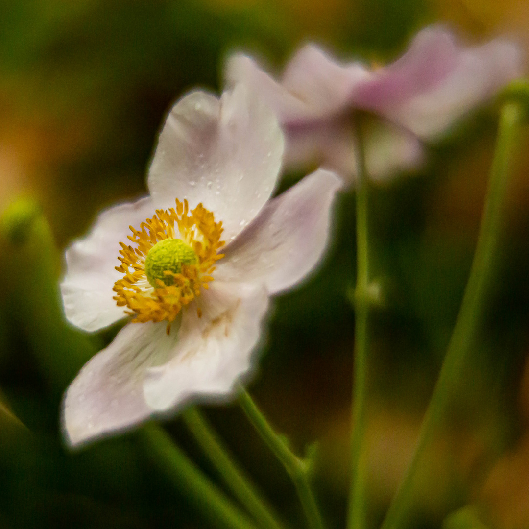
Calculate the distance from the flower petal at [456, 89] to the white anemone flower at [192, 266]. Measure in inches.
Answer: Roughly 2.3 inches
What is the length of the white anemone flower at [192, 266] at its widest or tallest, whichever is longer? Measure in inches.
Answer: Roughly 2.5 inches
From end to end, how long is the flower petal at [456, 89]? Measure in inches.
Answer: Roughly 1.0 inches
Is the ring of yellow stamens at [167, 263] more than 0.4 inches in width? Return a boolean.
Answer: True
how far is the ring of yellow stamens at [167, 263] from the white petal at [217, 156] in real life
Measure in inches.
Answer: Roughly 0.9 inches
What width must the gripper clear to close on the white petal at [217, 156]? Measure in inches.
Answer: Roughly 0.8 inches
